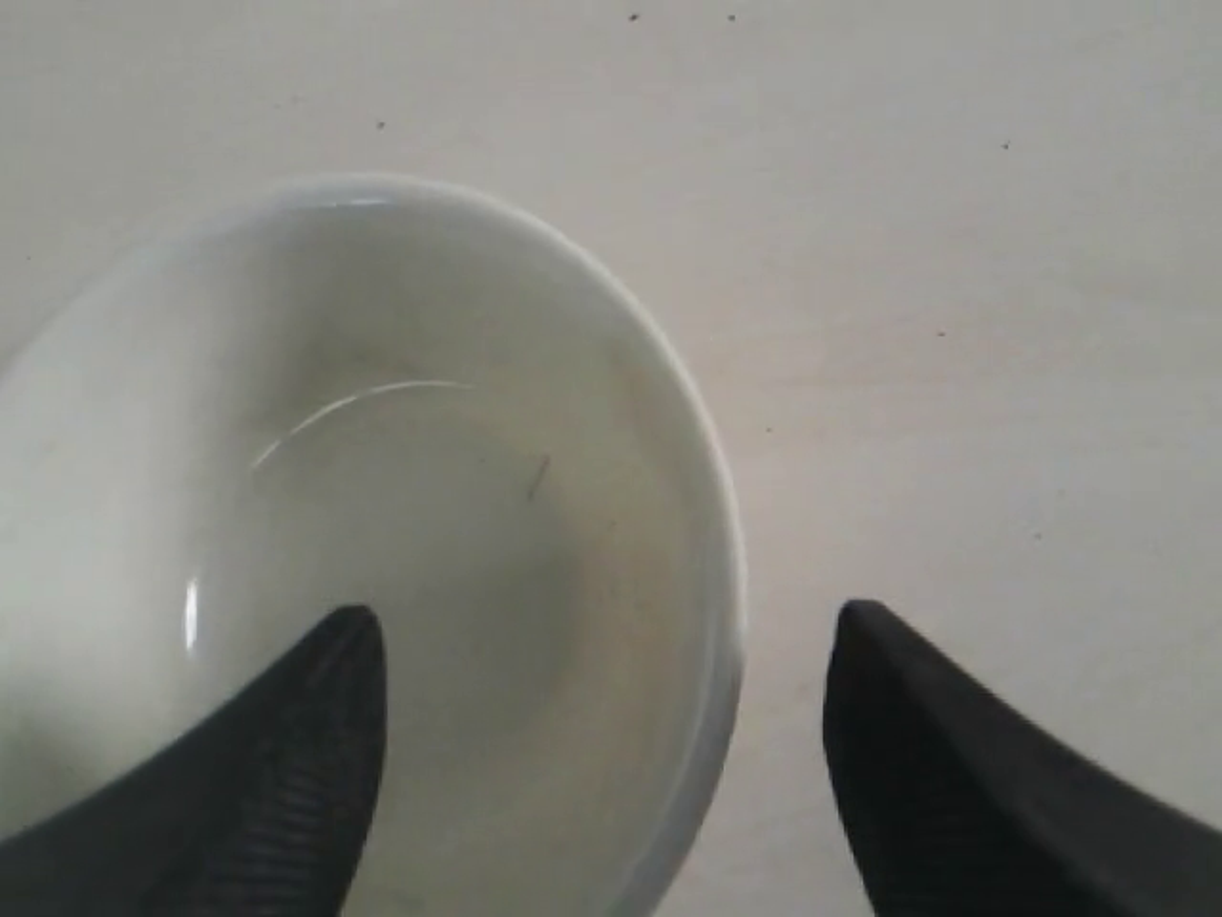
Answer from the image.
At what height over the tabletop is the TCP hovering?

The tips are 4.8cm up.

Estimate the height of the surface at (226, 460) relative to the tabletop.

Its height is 1.9cm.

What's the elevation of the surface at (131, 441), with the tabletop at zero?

Its height is 3.7cm.

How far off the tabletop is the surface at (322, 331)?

Its height is 2.8cm.

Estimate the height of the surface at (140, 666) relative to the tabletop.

It's 2.5cm up.

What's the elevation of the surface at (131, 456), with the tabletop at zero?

It's 3.5cm up.

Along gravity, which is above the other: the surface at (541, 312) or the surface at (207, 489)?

It's the surface at (541, 312).

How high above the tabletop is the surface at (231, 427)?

Its height is 2.2cm.

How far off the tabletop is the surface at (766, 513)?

It's 0.0cm up.

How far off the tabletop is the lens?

The camera is at 16.8cm.

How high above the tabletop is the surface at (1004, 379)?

Its height is 0.0cm.

